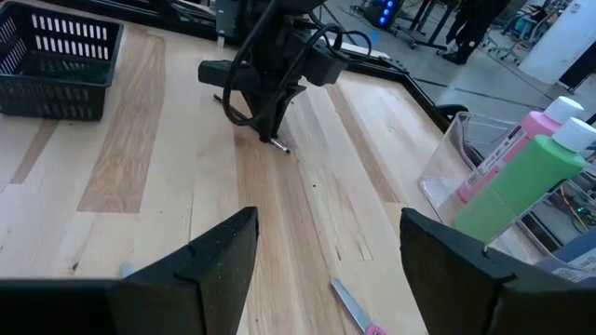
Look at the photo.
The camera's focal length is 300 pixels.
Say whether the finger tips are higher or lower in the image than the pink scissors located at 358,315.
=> higher
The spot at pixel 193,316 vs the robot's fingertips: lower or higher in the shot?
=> lower
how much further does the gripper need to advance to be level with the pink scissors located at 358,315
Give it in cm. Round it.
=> around 10 cm
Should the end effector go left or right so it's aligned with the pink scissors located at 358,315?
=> right
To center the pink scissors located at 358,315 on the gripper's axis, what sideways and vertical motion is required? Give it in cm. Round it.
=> right: 4 cm; down: 15 cm
